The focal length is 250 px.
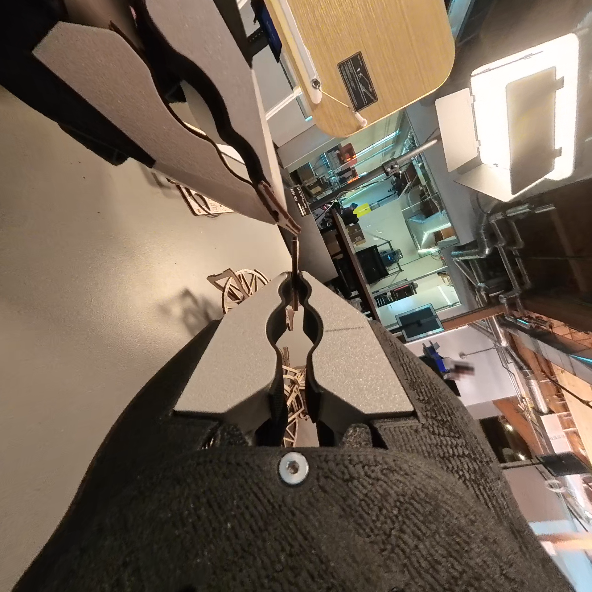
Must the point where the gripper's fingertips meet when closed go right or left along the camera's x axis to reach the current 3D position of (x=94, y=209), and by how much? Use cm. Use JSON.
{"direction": "left", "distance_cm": 12.5}

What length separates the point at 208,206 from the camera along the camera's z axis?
0.915 feet

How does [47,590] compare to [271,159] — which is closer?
[47,590]

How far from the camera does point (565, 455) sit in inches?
96.76

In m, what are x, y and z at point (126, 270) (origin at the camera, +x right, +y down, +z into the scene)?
(-0.108, -0.016, 0.159)

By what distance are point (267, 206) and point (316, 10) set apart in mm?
417

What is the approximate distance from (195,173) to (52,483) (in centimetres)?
13.6

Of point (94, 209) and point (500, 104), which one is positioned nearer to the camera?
point (94, 209)

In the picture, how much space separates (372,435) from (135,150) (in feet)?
0.415

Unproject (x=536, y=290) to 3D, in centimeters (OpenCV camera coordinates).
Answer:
(408.5, -8.6, 421.0)

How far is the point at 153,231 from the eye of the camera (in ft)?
0.633

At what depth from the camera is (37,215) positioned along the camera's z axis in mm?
125

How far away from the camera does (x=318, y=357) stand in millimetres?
80

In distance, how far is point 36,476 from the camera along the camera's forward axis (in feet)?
0.303

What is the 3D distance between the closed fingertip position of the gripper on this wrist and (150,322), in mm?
99

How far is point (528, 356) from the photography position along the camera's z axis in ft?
16.032

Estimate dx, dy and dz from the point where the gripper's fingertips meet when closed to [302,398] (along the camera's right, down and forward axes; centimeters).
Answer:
(0.7, 12.0, 10.4)

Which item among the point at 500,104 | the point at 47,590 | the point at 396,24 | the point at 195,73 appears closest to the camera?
the point at 47,590

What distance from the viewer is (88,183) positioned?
15.8cm

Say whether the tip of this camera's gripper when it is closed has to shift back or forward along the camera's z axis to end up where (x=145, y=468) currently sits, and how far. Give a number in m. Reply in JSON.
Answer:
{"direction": "back", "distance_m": 0.100}

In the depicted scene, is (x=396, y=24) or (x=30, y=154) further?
(x=396, y=24)

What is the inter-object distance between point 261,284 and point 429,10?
1.552ft

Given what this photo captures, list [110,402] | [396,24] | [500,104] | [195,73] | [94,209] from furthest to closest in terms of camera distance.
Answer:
[500,104], [396,24], [94,209], [110,402], [195,73]

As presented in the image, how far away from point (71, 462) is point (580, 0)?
3.874 meters

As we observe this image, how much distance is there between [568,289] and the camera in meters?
3.752

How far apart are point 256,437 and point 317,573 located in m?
0.182

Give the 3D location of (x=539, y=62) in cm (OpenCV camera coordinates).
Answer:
(37.1, -35.5, 37.8)
